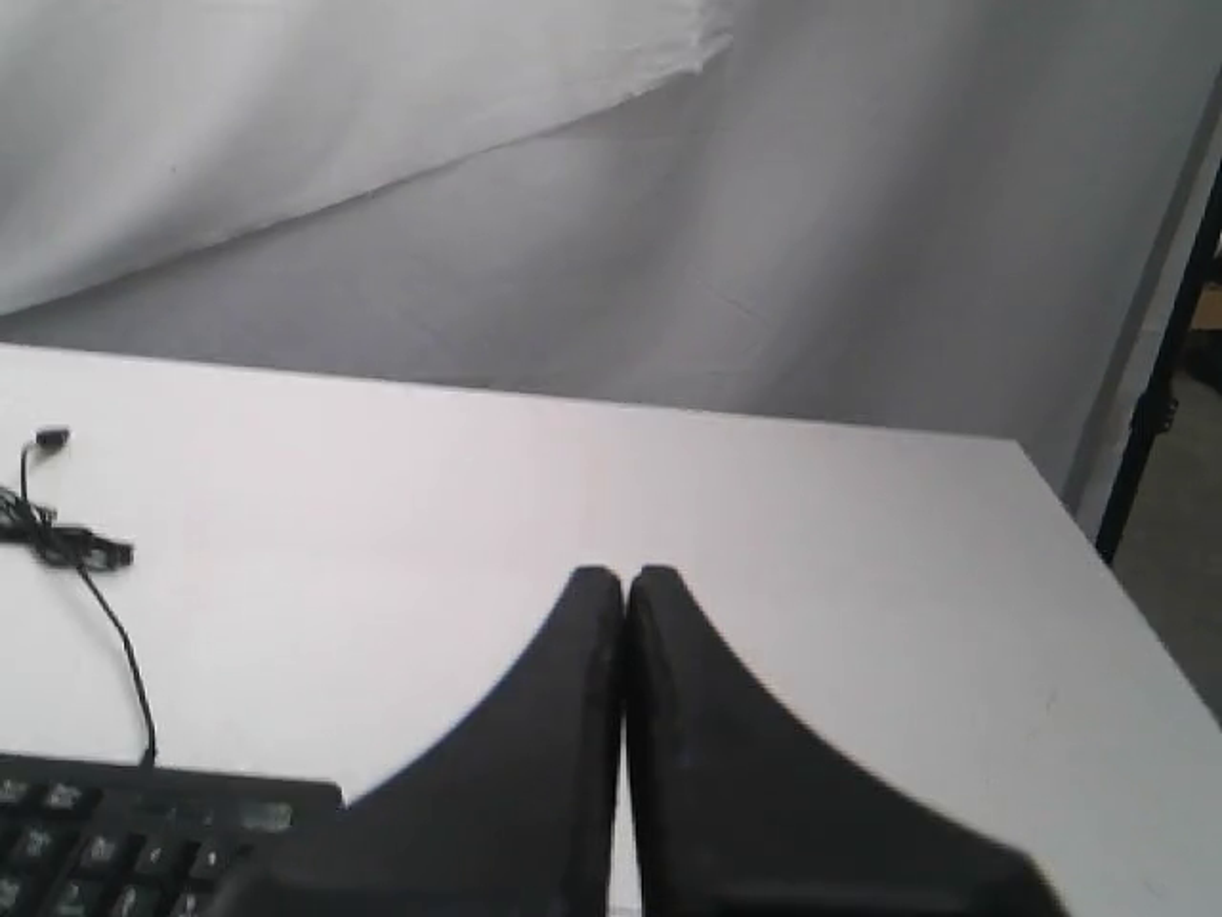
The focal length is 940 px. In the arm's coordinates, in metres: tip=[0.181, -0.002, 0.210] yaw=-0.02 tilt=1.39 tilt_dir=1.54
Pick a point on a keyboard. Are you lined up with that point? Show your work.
Keyboard: pixel (100, 839)
Where the gripper would land if lowered straight down: below the image
Gap right in the image ≈ -0.160 m
Gap up in the image ≈ 0.126 m
Image right, in the arm's axes = (cos(yaw), sin(yaw)) = (cos(-0.02), sin(-0.02)) = (1.000, -0.020)
Image up, in the arm's axes = (-sin(yaw), cos(yaw)) = (0.020, 1.000)
Move = gap right × image right + gap up × image up = -0.160 × (1.000, -0.020) + 0.126 × (0.020, 1.000) = (-0.157, 0.129) m
Goal = tip + move = (0.181, -0.002) + (-0.157, 0.129) = (0.024, 0.127) m
Distance to move = √((-0.157)² + 0.129²) = 0.203 m
Lined up (within 0.02 m)? 0.203 ≥ 0.02, so no
